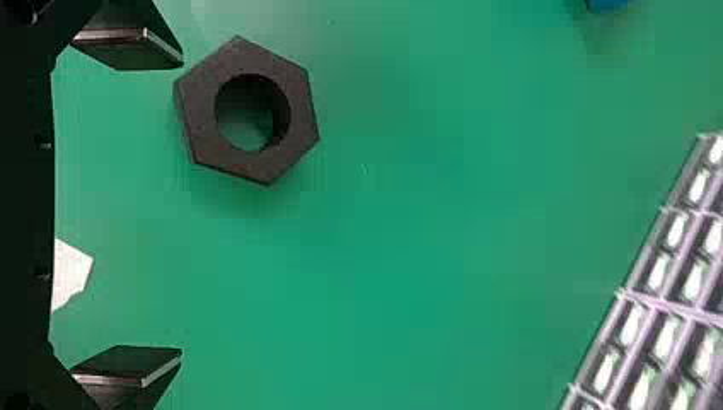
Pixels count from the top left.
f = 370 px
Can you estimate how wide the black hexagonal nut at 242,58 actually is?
about 9.8 cm

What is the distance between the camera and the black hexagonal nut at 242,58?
about 24.0 cm

